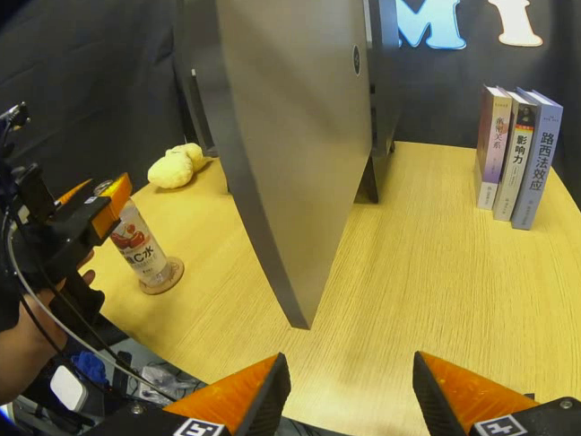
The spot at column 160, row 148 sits 1.041 m from the camera.
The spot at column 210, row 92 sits 0.099 m from the camera.
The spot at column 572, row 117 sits 0.514 m from the camera.
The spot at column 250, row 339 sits 0.316 m from the camera.
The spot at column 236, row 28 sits 0.089 m from the camera.
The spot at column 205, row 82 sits 0.096 m from the camera.
